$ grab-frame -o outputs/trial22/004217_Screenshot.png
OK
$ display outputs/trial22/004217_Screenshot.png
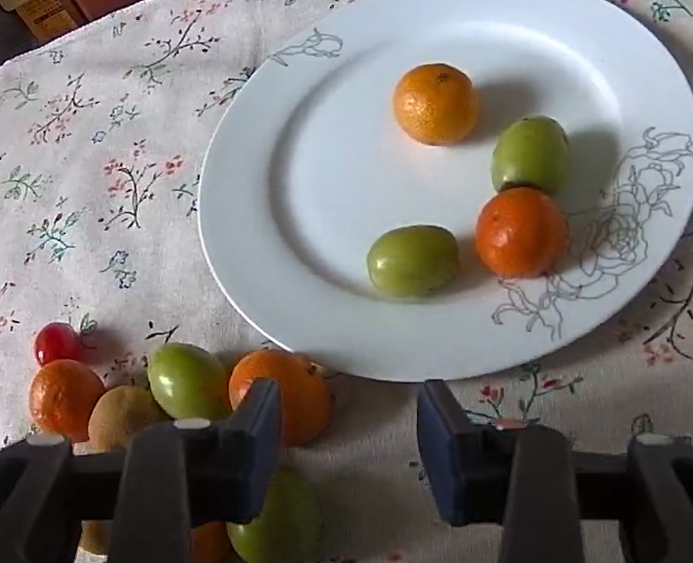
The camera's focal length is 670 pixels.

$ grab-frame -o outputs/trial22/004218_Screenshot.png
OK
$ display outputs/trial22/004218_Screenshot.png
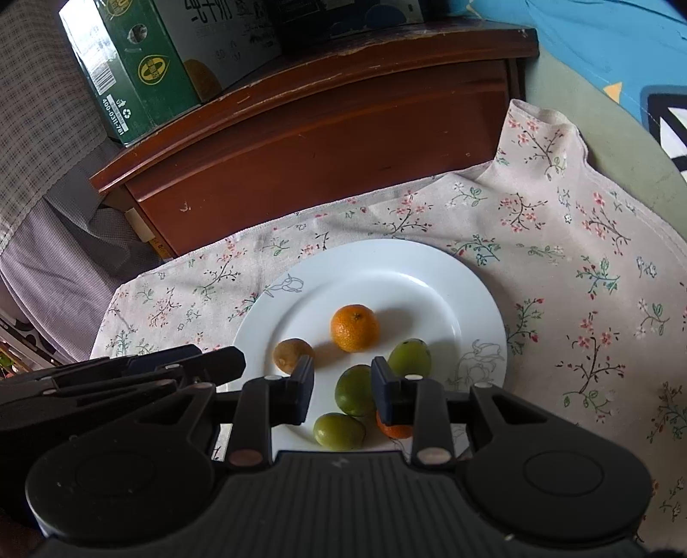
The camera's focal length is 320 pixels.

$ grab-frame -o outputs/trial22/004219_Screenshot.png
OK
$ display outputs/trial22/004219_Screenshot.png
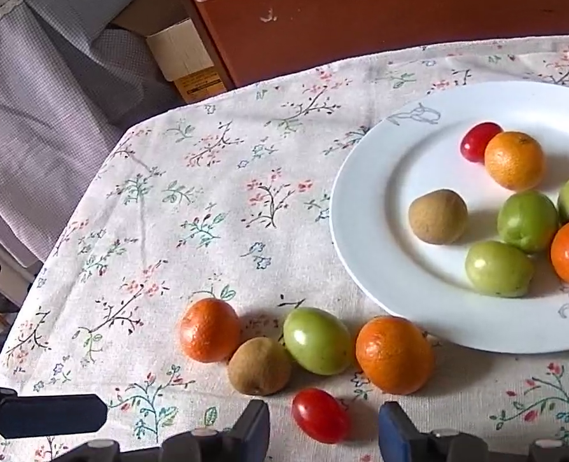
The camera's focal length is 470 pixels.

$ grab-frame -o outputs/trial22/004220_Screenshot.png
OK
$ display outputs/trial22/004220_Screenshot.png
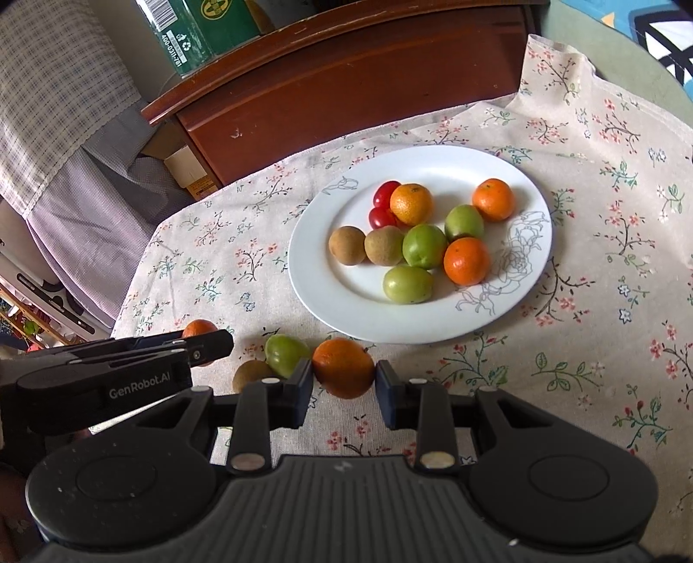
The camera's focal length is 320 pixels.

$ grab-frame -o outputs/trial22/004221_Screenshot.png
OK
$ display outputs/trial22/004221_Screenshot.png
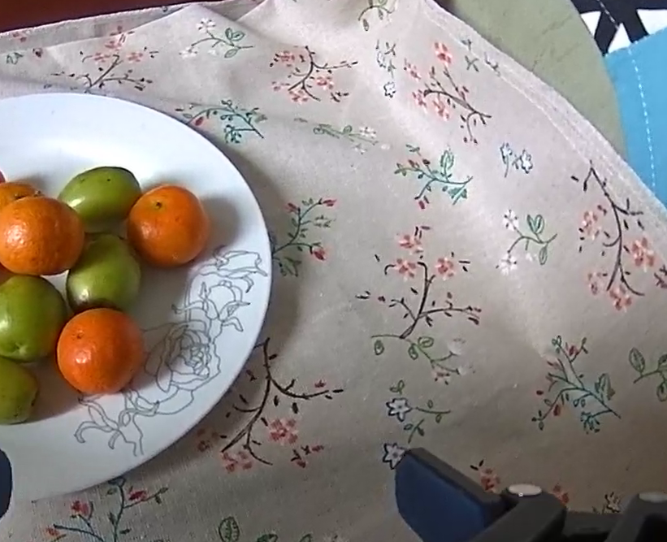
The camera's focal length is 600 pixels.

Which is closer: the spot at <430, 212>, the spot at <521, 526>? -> spot at <521, 526>
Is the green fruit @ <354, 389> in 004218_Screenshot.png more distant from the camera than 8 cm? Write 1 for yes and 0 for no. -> 1
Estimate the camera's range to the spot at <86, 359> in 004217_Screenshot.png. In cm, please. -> 27.2
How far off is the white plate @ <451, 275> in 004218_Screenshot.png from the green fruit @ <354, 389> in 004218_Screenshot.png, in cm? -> 11.4
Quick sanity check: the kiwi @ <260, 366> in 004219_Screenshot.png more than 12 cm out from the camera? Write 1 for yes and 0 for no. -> 1
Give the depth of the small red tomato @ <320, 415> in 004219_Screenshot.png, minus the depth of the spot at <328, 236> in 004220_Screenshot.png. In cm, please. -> -8.8
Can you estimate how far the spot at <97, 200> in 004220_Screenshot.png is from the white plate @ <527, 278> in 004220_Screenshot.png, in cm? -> 63.5
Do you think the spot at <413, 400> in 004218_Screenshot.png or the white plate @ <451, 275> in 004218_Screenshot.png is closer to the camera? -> spot at <413, 400> in 004218_Screenshot.png
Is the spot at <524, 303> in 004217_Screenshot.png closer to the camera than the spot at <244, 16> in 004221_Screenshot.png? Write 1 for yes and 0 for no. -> 1
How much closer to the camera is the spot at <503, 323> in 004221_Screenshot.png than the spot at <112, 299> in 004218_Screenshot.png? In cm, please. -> 11.5
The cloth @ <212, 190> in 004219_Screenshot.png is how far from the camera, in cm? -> 34.9
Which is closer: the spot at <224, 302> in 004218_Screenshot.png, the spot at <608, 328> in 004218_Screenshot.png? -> spot at <608, 328> in 004218_Screenshot.png
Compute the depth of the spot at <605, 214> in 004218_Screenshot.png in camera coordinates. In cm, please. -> 16.5
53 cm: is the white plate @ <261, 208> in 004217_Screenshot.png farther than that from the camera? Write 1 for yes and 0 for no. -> 0
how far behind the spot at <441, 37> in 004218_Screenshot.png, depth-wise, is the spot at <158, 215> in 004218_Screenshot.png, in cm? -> 14.0
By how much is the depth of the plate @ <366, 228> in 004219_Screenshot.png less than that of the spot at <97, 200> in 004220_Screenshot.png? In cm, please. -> 19.4
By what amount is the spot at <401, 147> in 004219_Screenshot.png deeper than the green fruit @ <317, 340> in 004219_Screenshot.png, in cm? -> 8.7
